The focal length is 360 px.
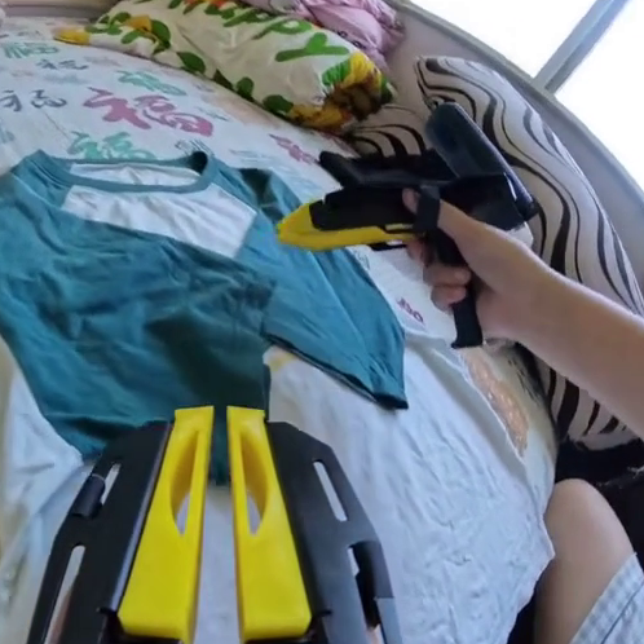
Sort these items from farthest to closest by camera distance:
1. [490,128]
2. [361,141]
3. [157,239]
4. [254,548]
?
[361,141], [490,128], [157,239], [254,548]

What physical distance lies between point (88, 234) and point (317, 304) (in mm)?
206

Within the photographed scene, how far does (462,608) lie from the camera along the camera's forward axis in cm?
23.1

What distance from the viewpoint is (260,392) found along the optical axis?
0.769 feet

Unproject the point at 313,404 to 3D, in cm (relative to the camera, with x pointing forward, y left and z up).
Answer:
(27.0, 0.5, -6.1)

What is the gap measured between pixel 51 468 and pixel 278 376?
168 millimetres

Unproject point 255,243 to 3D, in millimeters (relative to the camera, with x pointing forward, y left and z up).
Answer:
(353, 62, 77)

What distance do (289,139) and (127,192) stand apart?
498mm

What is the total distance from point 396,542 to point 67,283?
0.298 m

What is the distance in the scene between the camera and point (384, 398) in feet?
1.041

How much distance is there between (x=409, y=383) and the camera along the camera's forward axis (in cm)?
37.0

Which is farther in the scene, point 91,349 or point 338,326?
point 338,326

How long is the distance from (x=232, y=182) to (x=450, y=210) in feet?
0.955

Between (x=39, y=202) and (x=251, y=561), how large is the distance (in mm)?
315

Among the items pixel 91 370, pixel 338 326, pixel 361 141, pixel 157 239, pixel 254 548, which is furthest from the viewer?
pixel 361 141

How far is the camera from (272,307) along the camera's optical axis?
0.979 ft

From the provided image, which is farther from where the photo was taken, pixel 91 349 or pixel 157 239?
pixel 157 239

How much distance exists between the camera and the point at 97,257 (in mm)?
237

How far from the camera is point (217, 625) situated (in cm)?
13.6

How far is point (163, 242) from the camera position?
0.281m

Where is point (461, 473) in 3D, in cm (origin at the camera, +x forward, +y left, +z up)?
(33.1, -14.3, -13.9)

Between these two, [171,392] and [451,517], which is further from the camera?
[451,517]

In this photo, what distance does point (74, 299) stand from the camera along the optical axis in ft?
0.675
